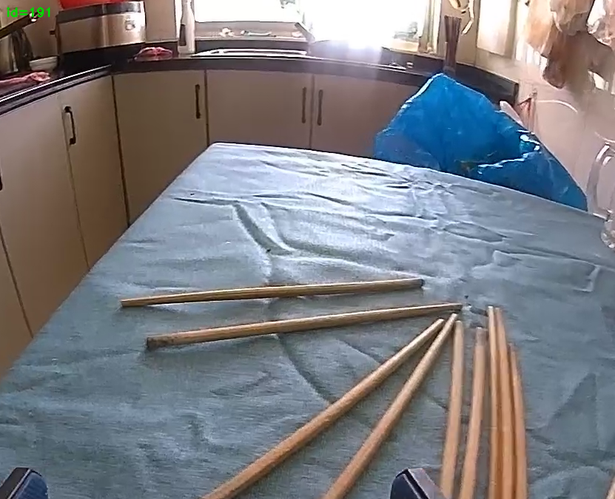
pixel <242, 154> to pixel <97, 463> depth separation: 17.7 in
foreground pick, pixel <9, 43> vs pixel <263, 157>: Pixel <263, 157>
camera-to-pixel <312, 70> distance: 58.3 in
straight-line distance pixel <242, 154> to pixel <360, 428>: 18.9 in
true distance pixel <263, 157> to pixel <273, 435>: 18.4 in
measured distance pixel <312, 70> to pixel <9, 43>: 46.4 in
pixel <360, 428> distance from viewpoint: 9.1 in
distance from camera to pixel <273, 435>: 8.6 in
